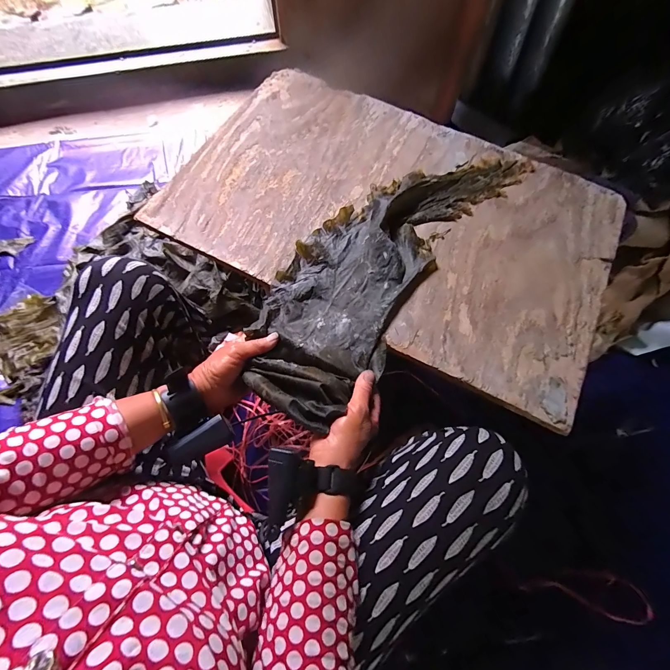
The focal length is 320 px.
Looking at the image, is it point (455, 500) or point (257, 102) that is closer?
point (455, 500)

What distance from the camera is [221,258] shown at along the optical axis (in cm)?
49.3

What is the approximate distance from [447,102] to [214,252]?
983 millimetres

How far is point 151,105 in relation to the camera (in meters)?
1.203

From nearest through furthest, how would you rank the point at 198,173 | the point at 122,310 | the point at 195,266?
the point at 122,310, the point at 198,173, the point at 195,266

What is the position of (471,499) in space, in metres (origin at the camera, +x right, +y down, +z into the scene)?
(0.136, 0.163, 0.316)

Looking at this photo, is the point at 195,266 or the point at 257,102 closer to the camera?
the point at 257,102

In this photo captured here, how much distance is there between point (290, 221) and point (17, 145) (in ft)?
4.363

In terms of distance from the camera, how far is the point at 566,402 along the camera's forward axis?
409 millimetres

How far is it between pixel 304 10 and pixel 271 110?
32.48 inches

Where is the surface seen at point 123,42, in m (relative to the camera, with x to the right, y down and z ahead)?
(-0.752, -1.038, 1.134)

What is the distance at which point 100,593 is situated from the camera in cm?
19.5

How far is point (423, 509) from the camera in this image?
32.2 cm

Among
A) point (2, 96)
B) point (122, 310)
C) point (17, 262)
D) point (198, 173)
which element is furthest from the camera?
point (2, 96)

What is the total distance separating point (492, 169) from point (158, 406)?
636 millimetres

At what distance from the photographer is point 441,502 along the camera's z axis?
1.048 ft

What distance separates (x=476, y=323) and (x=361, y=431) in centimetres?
22.9

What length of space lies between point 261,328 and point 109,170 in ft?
3.559

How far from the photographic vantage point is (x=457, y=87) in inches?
39.19

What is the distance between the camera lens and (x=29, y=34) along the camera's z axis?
45.04 inches

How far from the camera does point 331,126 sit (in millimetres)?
600

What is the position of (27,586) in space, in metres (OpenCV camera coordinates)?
(-0.177, 0.145, 0.184)

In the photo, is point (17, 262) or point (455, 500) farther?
point (17, 262)
